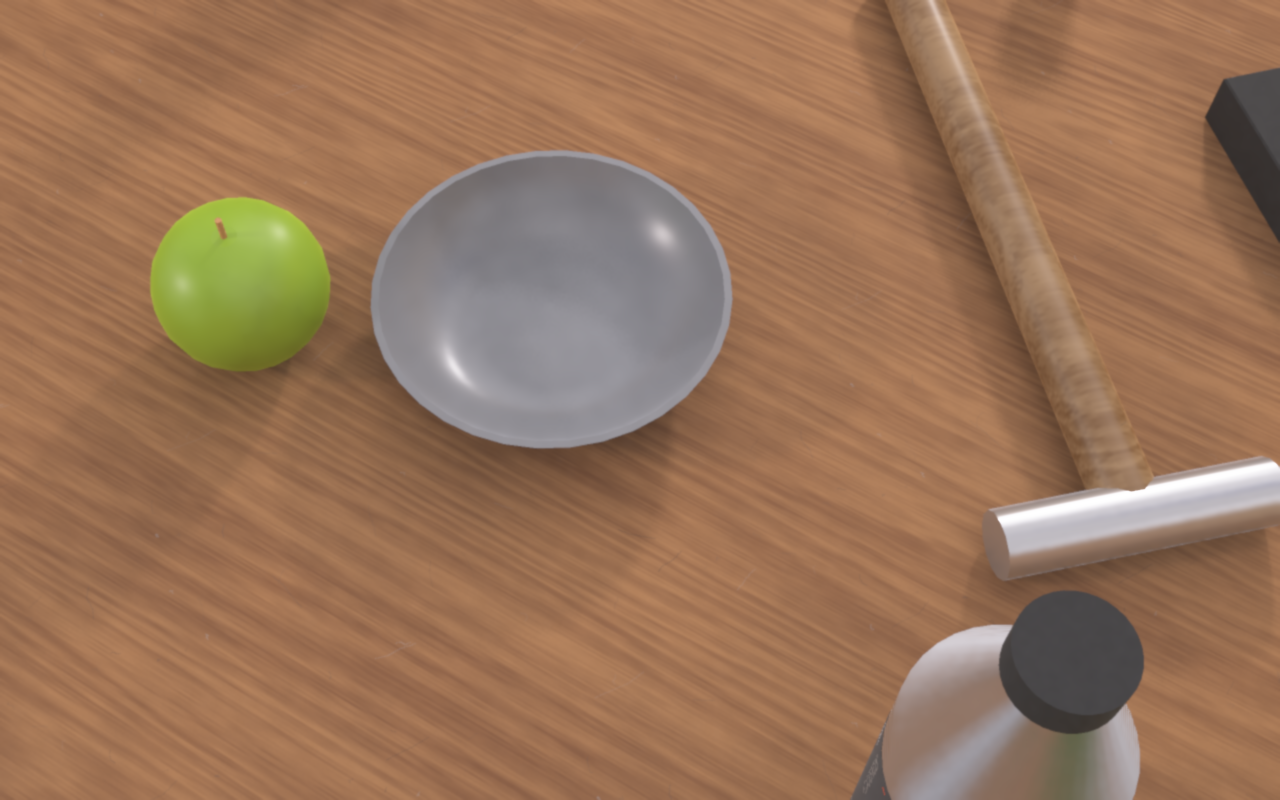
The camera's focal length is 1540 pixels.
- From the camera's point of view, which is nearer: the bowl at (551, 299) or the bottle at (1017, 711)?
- the bottle
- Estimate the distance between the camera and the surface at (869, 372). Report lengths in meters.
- around 0.627 m
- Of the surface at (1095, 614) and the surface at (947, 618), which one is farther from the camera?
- the surface at (947, 618)
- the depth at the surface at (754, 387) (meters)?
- around 0.623 m
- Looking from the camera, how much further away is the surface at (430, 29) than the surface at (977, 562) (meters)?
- around 0.136 m
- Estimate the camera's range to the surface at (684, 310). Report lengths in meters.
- around 0.627 m
